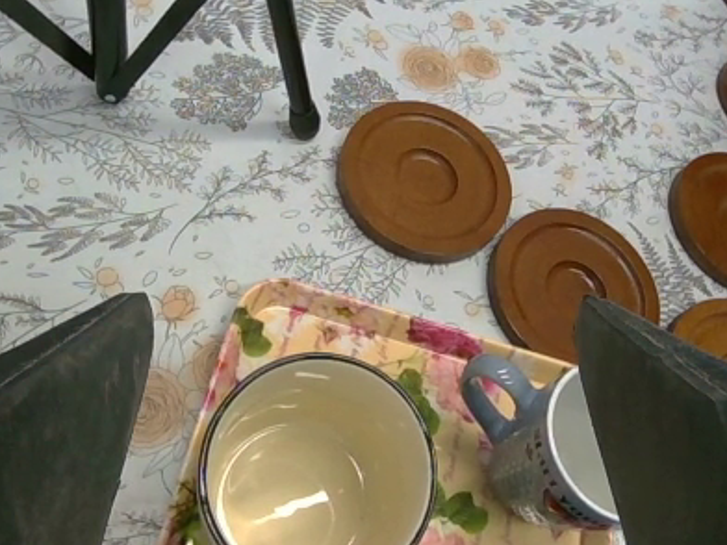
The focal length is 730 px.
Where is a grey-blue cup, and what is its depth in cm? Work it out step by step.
Location: (542, 449)
Edges: (514, 364), (561, 526)
Span in pixels = sqrt((561 - 514)^2 + (526 - 364)^2) = 169 px
True span: about 7.2 cm
Distance from the camera = focal length * true span / span in pixels = 730 * 7.2 / 169 = 31.1 cm
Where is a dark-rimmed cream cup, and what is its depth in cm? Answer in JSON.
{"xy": [316, 475], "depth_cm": 34.5}
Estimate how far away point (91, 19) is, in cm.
36.1
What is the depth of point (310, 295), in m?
0.386
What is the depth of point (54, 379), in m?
0.104
